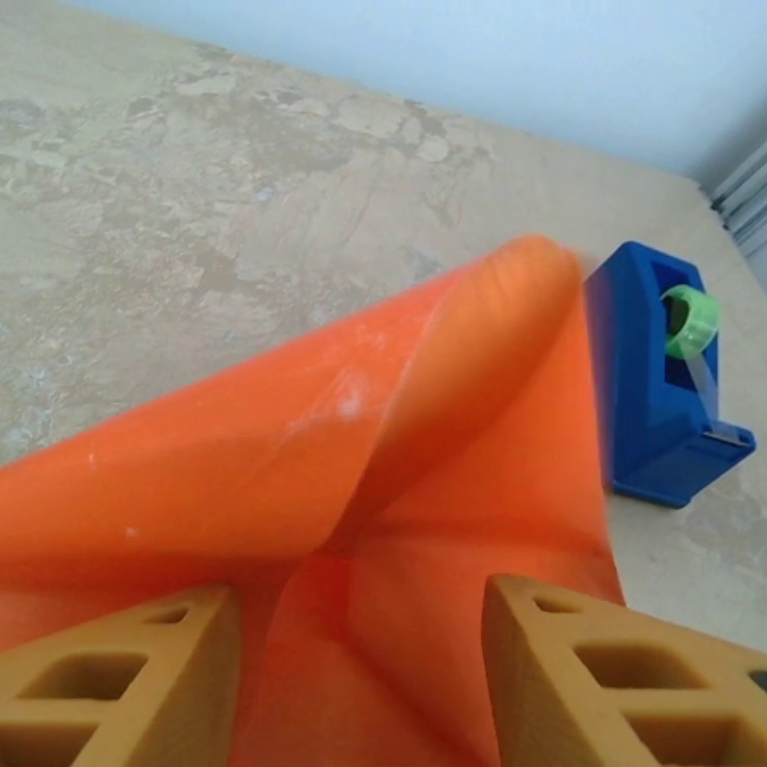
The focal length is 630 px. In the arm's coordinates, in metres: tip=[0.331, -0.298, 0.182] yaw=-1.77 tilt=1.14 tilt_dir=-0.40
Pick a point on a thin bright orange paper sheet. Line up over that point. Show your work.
Thin bright orange paper sheet: at (299, 512)
Spot straight below the gripper: (166, 738)
Gap right in the image: about -0.017 m (measured parallel to the ground, though from here the point appears right of the landing spot)
Gap up in the image: about 0.004 m
Image right, in the arm's axes = (cos(yaw), sin(yaw)) = (cos(-1.77), sin(-1.77)) = (-0.198, -0.980)
Image up, in the arm's axes = (-sin(yaw), cos(yaw)) = (0.980, -0.198)
Move = gap right * image right + gap up * image up = -0.017 * (-0.198, -0.980) + 0.004 * (0.980, -0.198) = (0.007, 0.016) m
New position = tip + move = (0.331, -0.298) + (0.007, 0.016) = (0.338, -0.282) m
Distance to move = sqrt(0.007^2 + 0.016^2) = 0.017 m
Lined up already (within 0.02 m)? 0.017 < 0.02, so yes
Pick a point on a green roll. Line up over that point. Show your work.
Green roll: at (694, 312)
Spot straight below the gripper: (166, 738)
Gap right in the image: about 0.247 m
Gap up in the image: about 0.219 m
Image right, in the arm's axes = (cos(yaw), sin(yaw)) = (cos(-1.77), sin(-1.77)) = (-0.198, -0.980)
Image up, in the arm's axes = (-sin(yaw), cos(yaw)) = (0.980, -0.198)
Move = gap right * image right + gap up * image up = 0.247 * (-0.198, -0.980) + 0.219 * (0.980, -0.198) = (0.166, -0.285) m
New position = tip + move = (0.331, -0.298) + (0.166, -0.285) = (0.497, -0.583) m
Distance to move = sqrt(0.166^2 + (-0.285)^2) = 0.330 m
Lined up already (within 0.02 m)? 0.330 >= 0.02, so no
